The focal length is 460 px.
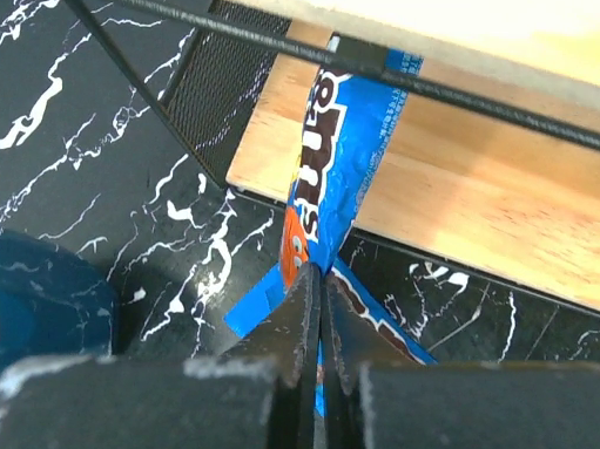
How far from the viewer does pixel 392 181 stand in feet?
0.758

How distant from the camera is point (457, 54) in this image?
0.079 metres

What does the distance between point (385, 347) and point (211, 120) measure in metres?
0.183

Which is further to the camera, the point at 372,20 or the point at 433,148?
the point at 433,148

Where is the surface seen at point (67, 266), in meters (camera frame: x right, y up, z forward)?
(-0.097, -0.018, 0.196)

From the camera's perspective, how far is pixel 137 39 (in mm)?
278

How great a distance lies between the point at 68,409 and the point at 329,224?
10.7 centimetres

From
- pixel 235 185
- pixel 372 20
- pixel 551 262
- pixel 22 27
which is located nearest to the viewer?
pixel 372 20

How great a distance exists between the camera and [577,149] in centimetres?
22.6

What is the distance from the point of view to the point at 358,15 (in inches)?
3.19

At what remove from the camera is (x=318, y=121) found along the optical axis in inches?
5.43

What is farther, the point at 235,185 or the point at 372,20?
the point at 235,185

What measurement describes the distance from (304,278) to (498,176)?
144mm

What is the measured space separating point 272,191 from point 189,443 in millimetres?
204

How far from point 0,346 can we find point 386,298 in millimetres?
164

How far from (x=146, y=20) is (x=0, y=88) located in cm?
9.5

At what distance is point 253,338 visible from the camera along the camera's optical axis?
90mm

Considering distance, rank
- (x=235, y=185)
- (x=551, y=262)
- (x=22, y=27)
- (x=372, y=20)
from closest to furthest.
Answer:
(x=372, y=20) → (x=551, y=262) → (x=235, y=185) → (x=22, y=27)

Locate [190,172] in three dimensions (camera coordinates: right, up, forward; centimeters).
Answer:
(-6.0, 2.9, 25.8)

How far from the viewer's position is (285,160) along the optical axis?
0.238 meters

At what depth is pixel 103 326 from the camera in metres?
0.212

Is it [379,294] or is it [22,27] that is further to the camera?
[22,27]

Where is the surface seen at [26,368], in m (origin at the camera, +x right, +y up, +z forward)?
(-0.021, -0.011, 0.036)
